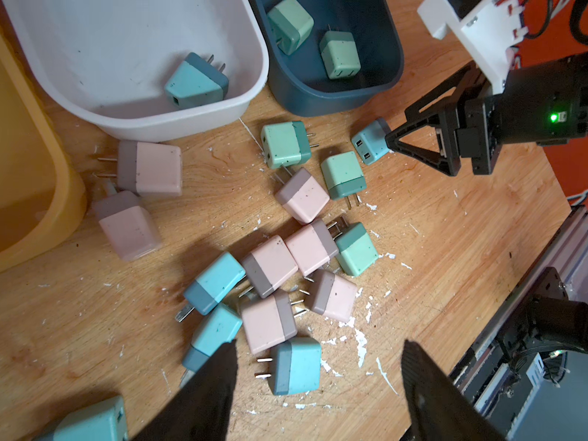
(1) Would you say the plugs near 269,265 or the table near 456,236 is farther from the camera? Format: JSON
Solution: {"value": "table"}
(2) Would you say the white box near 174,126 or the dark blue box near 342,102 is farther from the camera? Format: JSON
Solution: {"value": "dark blue box"}
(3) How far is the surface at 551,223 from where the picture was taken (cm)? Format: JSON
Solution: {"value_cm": 43.7}
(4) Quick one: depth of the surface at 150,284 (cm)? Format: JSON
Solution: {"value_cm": 23.3}
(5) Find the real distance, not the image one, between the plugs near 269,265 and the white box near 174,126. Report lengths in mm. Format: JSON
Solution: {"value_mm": 137}
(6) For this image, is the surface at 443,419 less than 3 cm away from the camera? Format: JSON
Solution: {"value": false}
